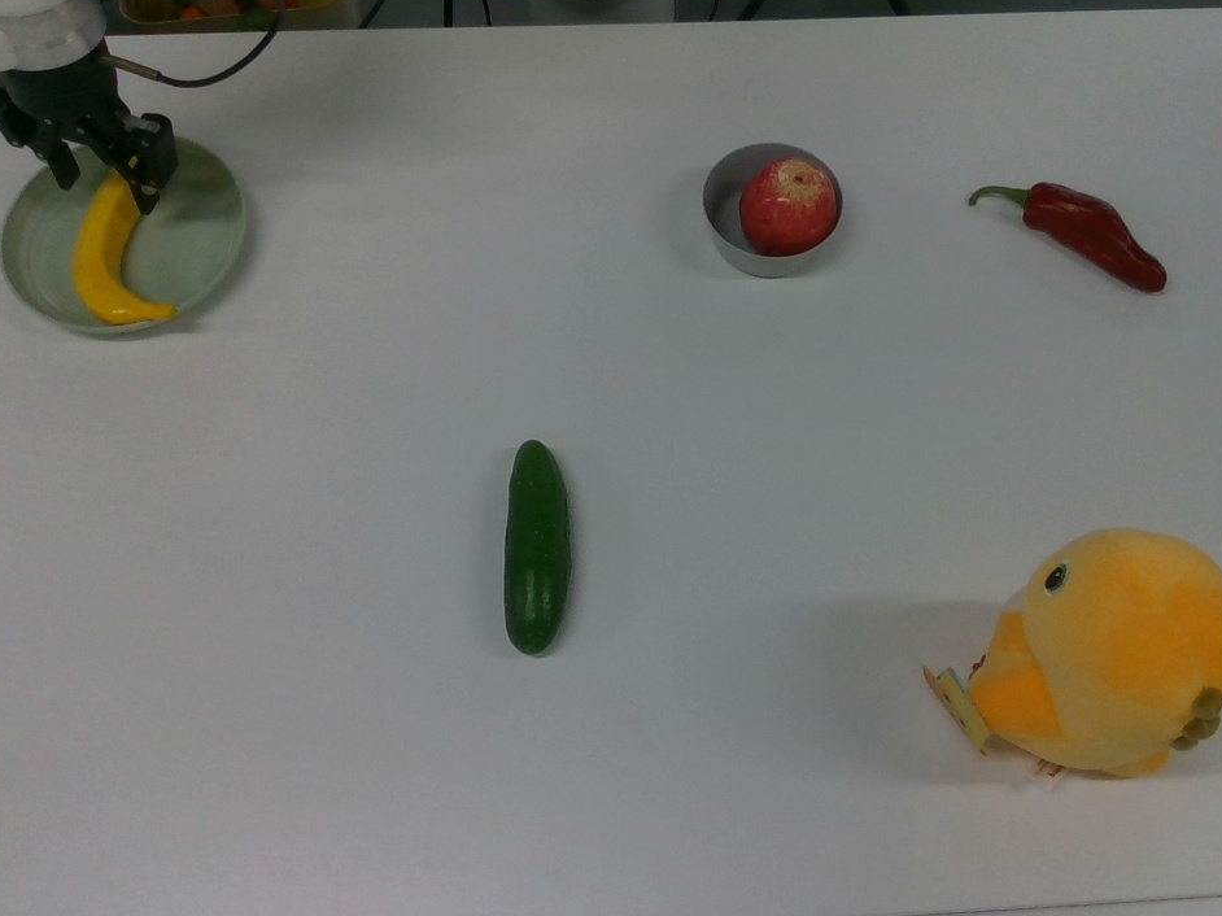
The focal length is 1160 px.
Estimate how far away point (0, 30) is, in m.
0.747
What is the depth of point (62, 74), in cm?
79.8
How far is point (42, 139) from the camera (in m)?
0.887
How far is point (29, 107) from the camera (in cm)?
82.2
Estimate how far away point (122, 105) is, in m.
0.861
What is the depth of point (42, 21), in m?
0.750
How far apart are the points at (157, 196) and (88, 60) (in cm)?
15.0
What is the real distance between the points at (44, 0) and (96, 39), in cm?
5.5
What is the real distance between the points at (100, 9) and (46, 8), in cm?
5.0
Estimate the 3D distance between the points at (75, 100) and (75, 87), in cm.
1.2
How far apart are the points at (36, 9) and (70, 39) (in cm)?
3.1
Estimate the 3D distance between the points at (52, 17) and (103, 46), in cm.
6.5
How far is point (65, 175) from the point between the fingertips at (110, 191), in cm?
3.4
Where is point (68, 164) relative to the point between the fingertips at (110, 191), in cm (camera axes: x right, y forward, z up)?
-2.7, -1.6, 1.9
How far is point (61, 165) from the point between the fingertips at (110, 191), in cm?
4.0
